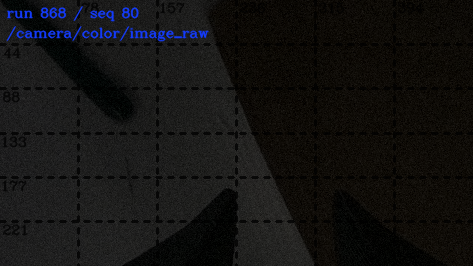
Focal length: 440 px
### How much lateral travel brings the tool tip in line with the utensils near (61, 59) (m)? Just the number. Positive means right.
-0.109

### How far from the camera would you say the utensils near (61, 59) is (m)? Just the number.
0.215

